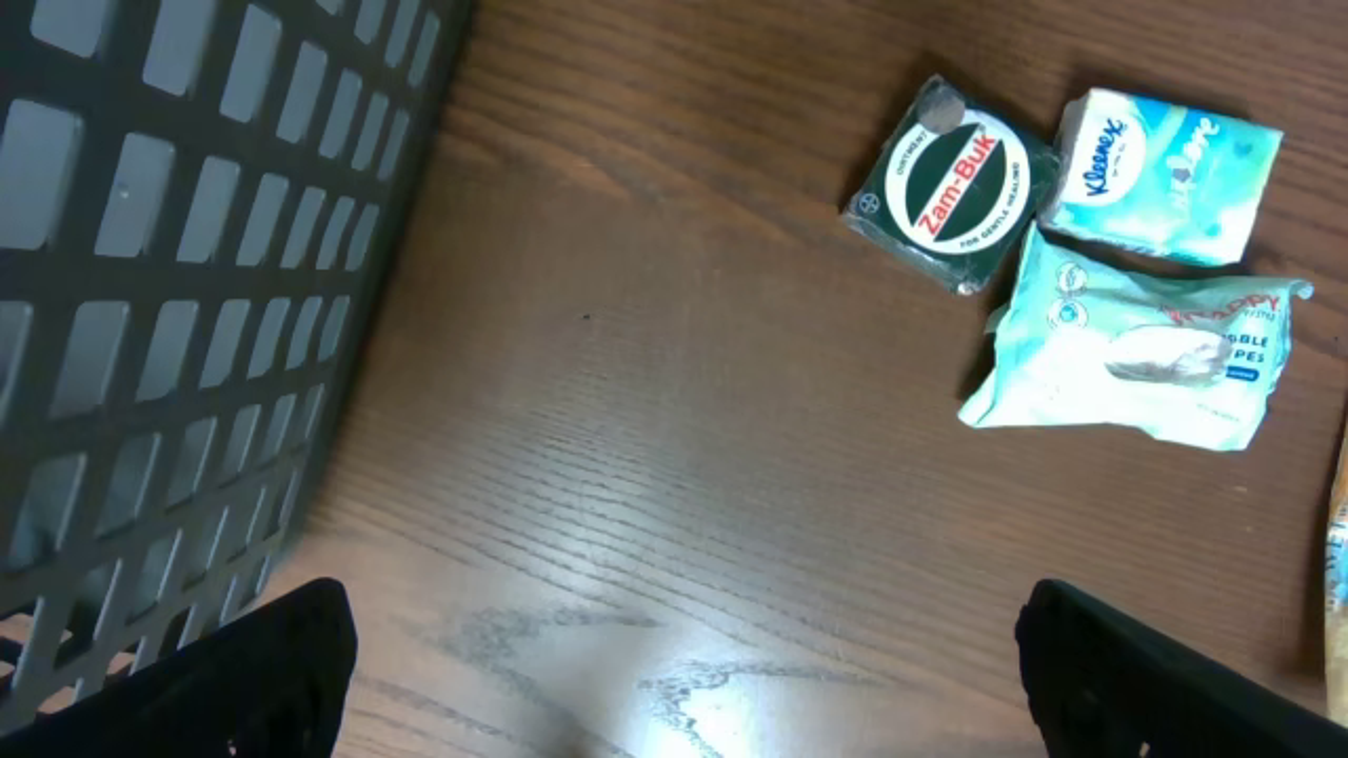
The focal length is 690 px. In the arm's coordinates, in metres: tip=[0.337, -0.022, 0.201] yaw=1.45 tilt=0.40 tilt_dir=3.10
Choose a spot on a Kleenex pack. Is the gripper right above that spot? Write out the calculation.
Kleenex pack: at (1167, 165)
Spot straight below the gripper: (693, 427)
Offset right in the image: about 0.179 m
Offset up in the image: about 0.106 m
Image right, in the arm's axes = (cos(yaw), sin(yaw)) = (cos(1.45), sin(1.45)) = (0.121, 0.993)
Image up, in the arm's axes = (-sin(yaw), cos(yaw)) = (-0.993, 0.121)
Move = offset right * image right + offset up * image up = 0.179 * (0.121, 0.993) + 0.106 * (-0.993, 0.121) = (-0.084, 0.191) m
Target = tip + move = (0.337, -0.022) + (-0.084, 0.191) = (0.253, 0.169) m
Distance to move = sqrt((-0.084)^2 + 0.191^2) = 0.209 m
Lined up (within 0.02 m)? 0.209 >= 0.02, so no
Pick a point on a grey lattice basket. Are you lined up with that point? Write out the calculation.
Grey lattice basket: at (217, 118)
Spot straight below the gripper: (693, 427)
Offset right in the image: about -0.107 m
Offset up in the image: about 0.089 m
Image right, in the arm's axes = (cos(yaw), sin(yaw)) = (cos(1.45), sin(1.45)) = (0.121, 0.993)
Image up, in the arm's axes = (-sin(yaw), cos(yaw)) = (-0.993, 0.121)
Move = offset right * image right + offset up * image up = -0.107 * (0.121, 0.993) + 0.089 * (-0.993, 0.121) = (-0.101, -0.095) m
Target = tip + move = (0.337, -0.022) + (-0.101, -0.095) = (0.236, -0.117) m
Distance to move = sqrt((-0.101)^2 + (-0.095)^2) = 0.139 m
Lined up (within 0.02 m)? 0.139 >= 0.02, so no
